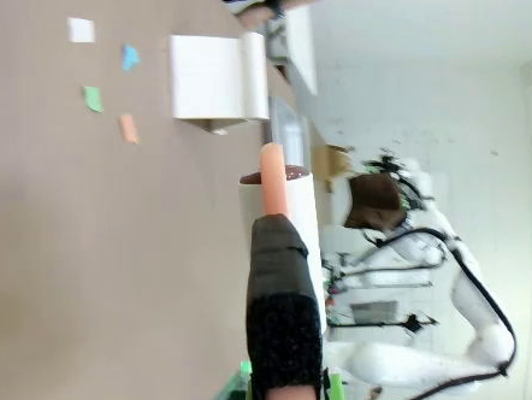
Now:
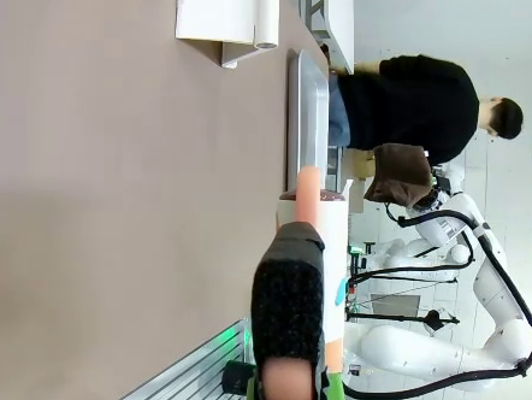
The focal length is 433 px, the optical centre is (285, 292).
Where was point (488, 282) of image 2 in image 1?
[463, 292]
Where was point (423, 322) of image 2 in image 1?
[402, 326]
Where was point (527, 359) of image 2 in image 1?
[508, 362]
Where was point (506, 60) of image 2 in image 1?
[461, 62]
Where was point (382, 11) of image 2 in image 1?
[336, 26]
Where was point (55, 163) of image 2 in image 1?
[98, 265]
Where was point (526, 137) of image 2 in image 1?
[486, 134]
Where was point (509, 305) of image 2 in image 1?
[486, 312]
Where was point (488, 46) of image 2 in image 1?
[442, 50]
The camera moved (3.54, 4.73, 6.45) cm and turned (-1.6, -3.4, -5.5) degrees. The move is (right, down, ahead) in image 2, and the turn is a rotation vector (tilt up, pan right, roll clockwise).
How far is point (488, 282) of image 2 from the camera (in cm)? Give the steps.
Match in image 1: (463, 292)
Lens distortion: too large to triangulate
Estimated depth ≈ 110.7 cm
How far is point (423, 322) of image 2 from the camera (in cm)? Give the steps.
Match in image 1: (402, 326)
Lens distortion: small
Without the rotation = (402, 326) rotated by (1.6, 3.4, 5.5) degrees = (426, 327)
Shift in y = 327 − 322 = 5 px, too small to triangulate
Estimated depth ≈ 283.1 cm
